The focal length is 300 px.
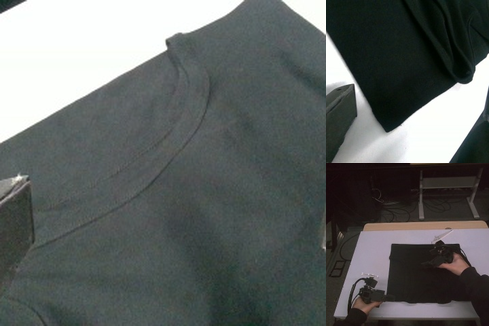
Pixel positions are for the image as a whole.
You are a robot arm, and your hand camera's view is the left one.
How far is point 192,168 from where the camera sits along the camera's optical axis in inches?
8.33

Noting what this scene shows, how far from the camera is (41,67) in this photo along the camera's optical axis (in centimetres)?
30.0

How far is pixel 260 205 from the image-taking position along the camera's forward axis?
190 mm

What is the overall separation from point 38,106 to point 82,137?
2.59 inches

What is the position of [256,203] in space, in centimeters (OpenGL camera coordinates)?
(5.9, -2.5, -19.1)

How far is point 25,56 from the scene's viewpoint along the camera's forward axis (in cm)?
31.5

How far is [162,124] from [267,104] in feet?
0.263

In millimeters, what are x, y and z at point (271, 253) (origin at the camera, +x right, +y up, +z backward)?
(63, -53, -175)

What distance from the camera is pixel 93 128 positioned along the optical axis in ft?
0.812

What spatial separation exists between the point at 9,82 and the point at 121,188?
18.7cm

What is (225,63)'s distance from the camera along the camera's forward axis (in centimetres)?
25.2

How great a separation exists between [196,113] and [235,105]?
3.0cm

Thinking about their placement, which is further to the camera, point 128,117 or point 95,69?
point 95,69

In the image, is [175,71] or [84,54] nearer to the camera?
[175,71]

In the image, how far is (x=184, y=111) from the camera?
237 millimetres

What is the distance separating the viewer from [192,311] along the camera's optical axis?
0.168 meters

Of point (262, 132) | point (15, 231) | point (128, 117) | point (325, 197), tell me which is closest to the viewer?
point (15, 231)
